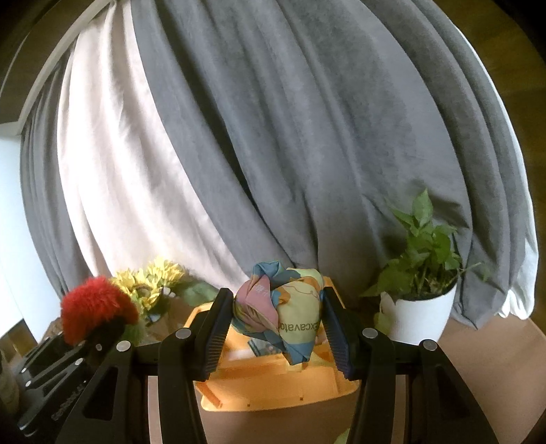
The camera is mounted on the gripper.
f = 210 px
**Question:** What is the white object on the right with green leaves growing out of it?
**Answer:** A plant pot

**Question:** Length of the straight line joining the white pot at (418, 308) and the open bin at (272, 381) in mm?
**Answer:** 237

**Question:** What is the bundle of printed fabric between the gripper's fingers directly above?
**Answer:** An orange bin

**Question:** Verify: the crumpled printed cloth ball at (283, 308) has smaller depth from the camera than the white pot at (418, 308). Yes or no?
**Answer:** yes

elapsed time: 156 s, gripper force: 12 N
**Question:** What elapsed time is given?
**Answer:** The elapsed time is 156 s.

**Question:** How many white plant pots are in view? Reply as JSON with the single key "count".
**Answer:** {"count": 1}

